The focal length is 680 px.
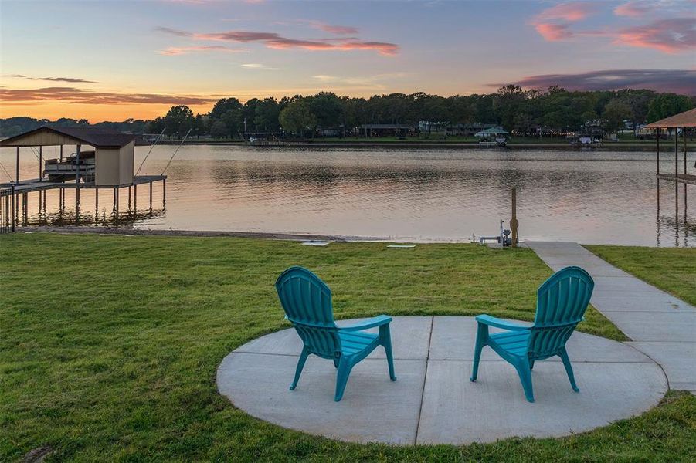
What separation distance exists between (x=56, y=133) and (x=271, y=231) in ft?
52.9

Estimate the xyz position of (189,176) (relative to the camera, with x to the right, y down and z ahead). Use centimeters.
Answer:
(-1405, -490, 6041)

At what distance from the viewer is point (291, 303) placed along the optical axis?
5.62 m

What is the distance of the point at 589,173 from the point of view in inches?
2394

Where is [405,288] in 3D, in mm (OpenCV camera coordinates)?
(876, 882, 10430)

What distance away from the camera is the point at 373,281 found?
441 inches

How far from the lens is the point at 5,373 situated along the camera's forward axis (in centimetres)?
624

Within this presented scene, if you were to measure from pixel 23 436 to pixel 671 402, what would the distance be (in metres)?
4.90

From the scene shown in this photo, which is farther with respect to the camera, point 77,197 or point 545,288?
point 77,197

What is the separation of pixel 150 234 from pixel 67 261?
23.6 ft

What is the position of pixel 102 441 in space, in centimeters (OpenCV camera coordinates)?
(-172, 147, 477)

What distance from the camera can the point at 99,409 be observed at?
5328mm

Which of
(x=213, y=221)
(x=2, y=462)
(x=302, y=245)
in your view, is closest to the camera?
(x=2, y=462)

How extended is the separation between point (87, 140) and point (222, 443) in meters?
32.9

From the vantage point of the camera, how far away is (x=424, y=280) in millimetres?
11195

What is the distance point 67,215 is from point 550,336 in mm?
31821

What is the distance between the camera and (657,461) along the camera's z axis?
4.34 meters

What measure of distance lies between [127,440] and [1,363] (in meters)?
2.57

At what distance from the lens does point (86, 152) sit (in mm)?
41344

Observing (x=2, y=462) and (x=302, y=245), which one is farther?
(x=302, y=245)

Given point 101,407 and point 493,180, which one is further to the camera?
point 493,180

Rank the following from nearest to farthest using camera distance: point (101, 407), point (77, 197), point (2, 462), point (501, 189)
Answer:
point (2, 462) < point (101, 407) < point (77, 197) < point (501, 189)

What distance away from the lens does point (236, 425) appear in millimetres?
5000
